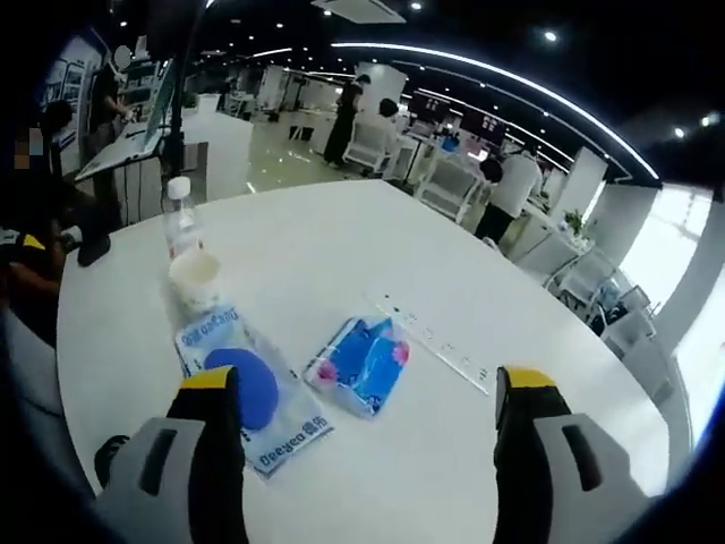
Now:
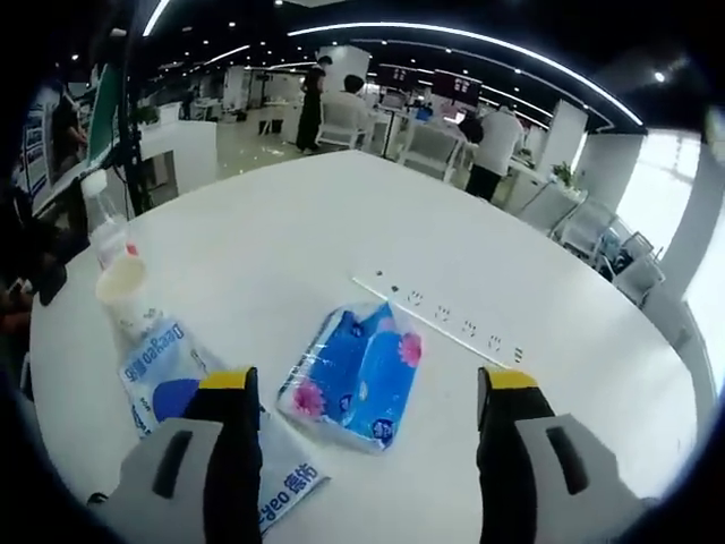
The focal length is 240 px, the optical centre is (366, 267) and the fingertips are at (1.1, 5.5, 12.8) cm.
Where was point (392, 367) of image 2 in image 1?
[386, 363]
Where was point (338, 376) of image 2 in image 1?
[349, 362]
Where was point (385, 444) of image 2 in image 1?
[374, 411]
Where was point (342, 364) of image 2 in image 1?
[353, 355]
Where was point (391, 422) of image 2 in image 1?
[380, 398]
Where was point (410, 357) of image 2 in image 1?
[400, 359]
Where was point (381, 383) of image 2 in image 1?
[377, 372]
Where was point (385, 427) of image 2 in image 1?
[375, 401]
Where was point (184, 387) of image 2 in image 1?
[235, 355]
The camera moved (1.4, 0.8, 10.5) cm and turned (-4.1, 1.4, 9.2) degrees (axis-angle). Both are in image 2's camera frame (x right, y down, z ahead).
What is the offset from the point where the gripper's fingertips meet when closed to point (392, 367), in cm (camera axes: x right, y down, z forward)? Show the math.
Match in image 1: (386, 363)
Lens distortion: small
Without the rotation = (386, 363) rotated by (4.1, -1.4, -9.2) degrees = (393, 340)
Parallax in y = 340 − 367 = -27 px
Pixels from centre = 340 − 267 = 73 px
Depth = (focal length × move down − pixels from centre × move ahead) ÷ parallax = (240 × 0.8 − 73 × 10.5) ÷ (-27) = (192 − 766.5) ÷ (-27) = -574.5 ÷ (-27) = 21.3 cm
Right of the camera ≈ 2.5 cm
Down from the camera ≈ 9.6 cm
From the fingertips = (right, down, depth) − fingertips = (2.5, 9.6, 21.3) − (1.1, 5.5, 12.8) = (1.4, 4.1, 8.5) cm
Between the fingers? no
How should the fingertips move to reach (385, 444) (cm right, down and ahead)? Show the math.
Match in image 1: (374, 411)
Lens distortion: too large to triangulate
Depth ≈ 15.5 cm
Right of the camera ≈ 1.5 cm
Down from the camera ≈ 14.4 cm
From the fingertips = (right, down, depth) − fingertips = (1.5, 14.4, 15.5) − (1.1, 5.5, 12.8) = (0.4, 8.9, 2.7) cm
Between the fingers? no
